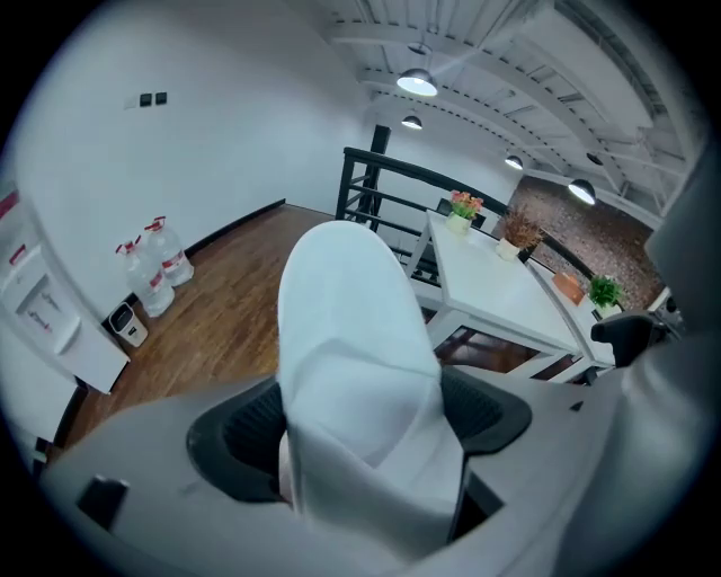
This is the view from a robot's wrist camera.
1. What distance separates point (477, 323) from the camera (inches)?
15.9
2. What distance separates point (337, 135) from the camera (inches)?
114.2
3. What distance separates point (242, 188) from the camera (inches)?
63.5
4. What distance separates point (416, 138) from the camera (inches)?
147.1
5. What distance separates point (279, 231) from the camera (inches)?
76.0
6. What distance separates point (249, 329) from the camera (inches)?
38.1
